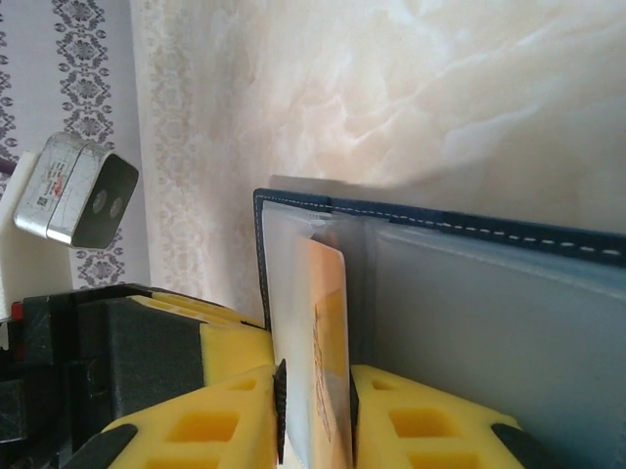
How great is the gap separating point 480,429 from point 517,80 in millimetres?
62

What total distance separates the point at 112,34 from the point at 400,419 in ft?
2.48

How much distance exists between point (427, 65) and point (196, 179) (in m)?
0.24

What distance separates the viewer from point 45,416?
0.427 ft

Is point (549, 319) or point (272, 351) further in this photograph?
point (272, 351)

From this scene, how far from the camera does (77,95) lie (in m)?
0.61

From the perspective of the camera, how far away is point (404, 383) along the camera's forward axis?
0.08 meters

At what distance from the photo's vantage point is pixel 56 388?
13.6cm

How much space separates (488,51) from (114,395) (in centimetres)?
15.9

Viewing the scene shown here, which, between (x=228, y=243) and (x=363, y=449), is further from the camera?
(x=228, y=243)

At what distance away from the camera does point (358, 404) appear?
0.238ft

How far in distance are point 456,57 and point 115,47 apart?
716mm

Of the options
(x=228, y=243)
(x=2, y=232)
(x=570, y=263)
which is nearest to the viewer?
(x=570, y=263)

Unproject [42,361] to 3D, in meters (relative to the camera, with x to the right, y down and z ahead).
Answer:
(-0.094, 0.042, 0.132)

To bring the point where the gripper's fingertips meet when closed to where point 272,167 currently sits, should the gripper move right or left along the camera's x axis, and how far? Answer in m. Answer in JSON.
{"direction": "left", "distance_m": 0.019}

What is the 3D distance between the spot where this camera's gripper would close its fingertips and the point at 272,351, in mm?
74

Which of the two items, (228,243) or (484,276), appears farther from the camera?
(228,243)

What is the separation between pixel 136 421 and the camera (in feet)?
0.21

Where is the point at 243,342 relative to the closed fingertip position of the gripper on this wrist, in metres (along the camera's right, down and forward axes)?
(-0.029, 0.006, 0.061)

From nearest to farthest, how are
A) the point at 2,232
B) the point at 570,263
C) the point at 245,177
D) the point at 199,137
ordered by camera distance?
the point at 570,263 → the point at 2,232 → the point at 245,177 → the point at 199,137

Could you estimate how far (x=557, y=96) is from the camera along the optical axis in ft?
0.21

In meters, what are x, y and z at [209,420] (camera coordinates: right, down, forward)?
(-0.019, 0.034, 0.070)

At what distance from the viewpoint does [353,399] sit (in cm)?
7.9

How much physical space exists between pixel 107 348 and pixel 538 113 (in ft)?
0.51

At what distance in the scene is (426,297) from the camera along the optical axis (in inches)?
3.56

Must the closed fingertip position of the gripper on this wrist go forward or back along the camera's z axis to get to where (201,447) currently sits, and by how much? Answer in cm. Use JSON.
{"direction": "back", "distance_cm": 3.5}

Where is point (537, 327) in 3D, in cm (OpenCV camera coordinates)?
(4.0, 1.6, 6.8)
